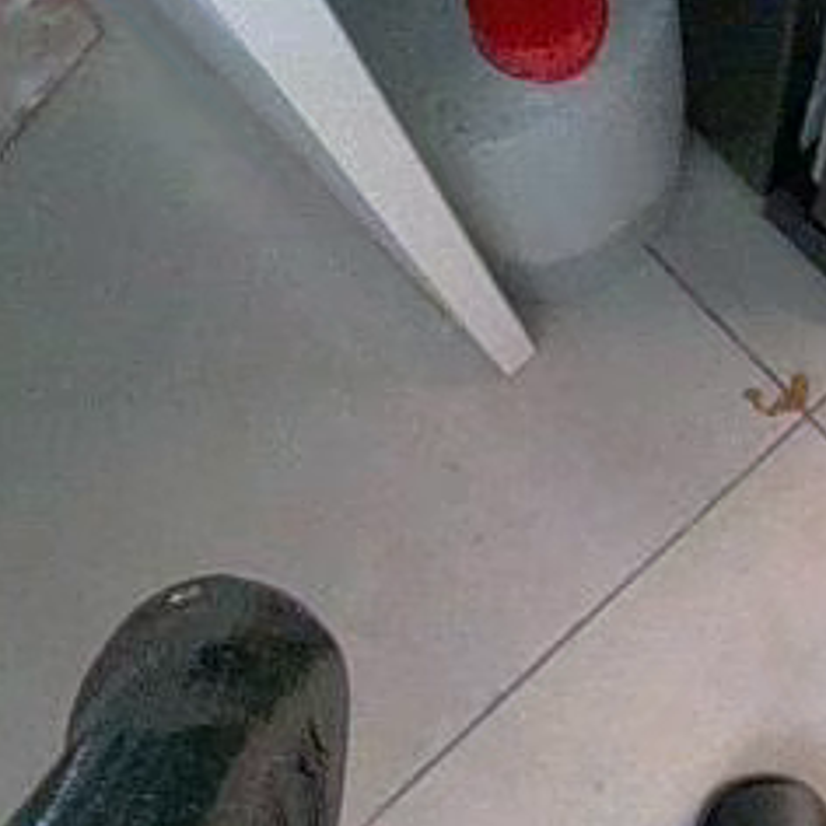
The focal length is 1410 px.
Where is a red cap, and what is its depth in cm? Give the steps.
Pixel: (537, 5)
Opposite edges: (467, 3), (607, 3)
Apparent size = 607 − 467 = 140 px
Physical size ≈ 4.4 cm
Distance = focal length × physical size / apparent size = 1410 × 4.4 / 140 = 44.3 cm
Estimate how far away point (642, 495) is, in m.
0.657
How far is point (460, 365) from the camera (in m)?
0.666
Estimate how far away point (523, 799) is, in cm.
66.0
